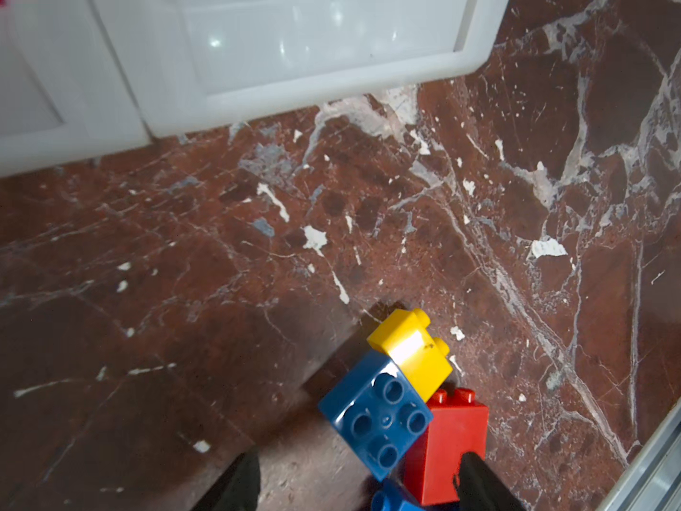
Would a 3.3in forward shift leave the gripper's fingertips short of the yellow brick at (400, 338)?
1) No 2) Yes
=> 1
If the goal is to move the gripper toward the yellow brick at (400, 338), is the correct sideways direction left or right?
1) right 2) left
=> 1
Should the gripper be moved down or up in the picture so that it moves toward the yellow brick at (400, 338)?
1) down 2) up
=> 2
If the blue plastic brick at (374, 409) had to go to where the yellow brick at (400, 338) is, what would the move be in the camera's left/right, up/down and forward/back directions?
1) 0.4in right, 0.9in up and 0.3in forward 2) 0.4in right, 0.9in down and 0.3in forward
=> 1
